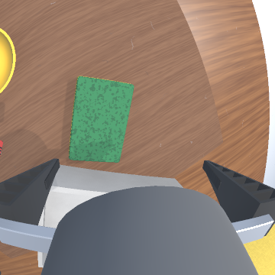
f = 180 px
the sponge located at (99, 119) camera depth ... 20.6 centimeters
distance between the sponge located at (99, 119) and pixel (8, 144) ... 13.3 centimeters
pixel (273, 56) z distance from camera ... 150.0 centimeters
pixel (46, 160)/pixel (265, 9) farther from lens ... pixel (265, 9)
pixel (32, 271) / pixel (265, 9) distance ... 252.3 centimeters
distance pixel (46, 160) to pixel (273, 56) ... 227.8 centimeters
